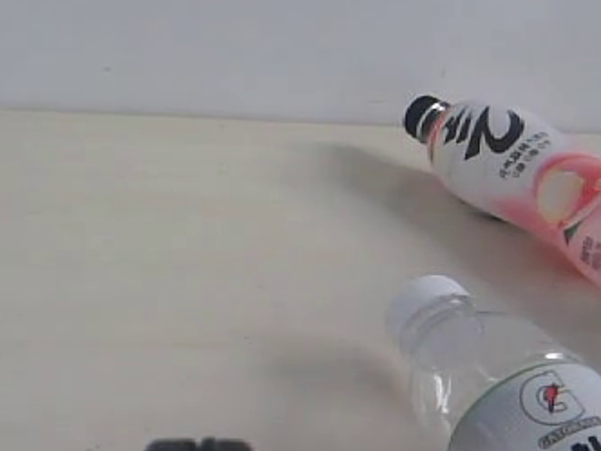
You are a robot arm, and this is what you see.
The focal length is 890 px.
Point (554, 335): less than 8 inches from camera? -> No.
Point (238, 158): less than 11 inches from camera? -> No.
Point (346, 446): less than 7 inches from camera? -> No.
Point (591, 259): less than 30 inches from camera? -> Yes.
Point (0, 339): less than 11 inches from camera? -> No.
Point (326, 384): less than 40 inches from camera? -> Yes.
